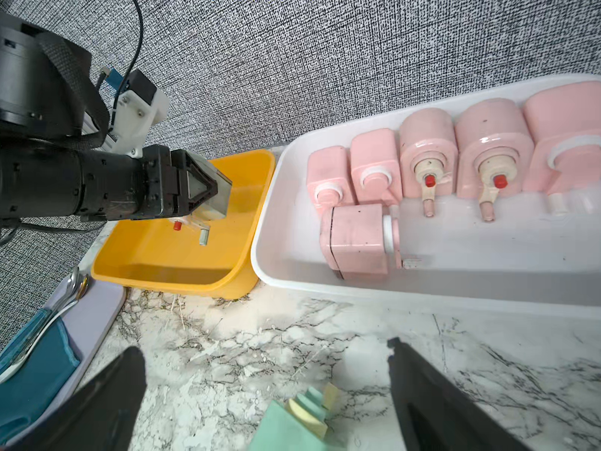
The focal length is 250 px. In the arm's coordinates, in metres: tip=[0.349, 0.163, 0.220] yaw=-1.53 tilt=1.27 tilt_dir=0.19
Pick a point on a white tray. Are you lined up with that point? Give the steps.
White tray: at (421, 302)
Spot straight below the gripper: (365, 432)
Offset right in the picture ≈ 0.076 m
Offset up in the picture ≈ 0.070 m
Picture right, in the arm's axes = (cos(yaw), sin(yaw)) = (cos(-1.53), sin(-1.53)) = (0.041, -0.999)
Picture up, in the arm's axes = (-sin(yaw), cos(yaw)) = (0.999, 0.041)
Move = offset right × picture right + offset up × picture up = 0.076 × (0.041, -0.999) + 0.070 × (0.999, 0.041) = (0.073, -0.073) m
Target = tip + move = (0.349, 0.163) + (0.073, -0.073) = (0.422, 0.090) m
Distance to move = √(0.073² + (-0.073)²) = 0.103 m
Lined up (within 0.02 m)? 0.103 ≥ 0.02, so no
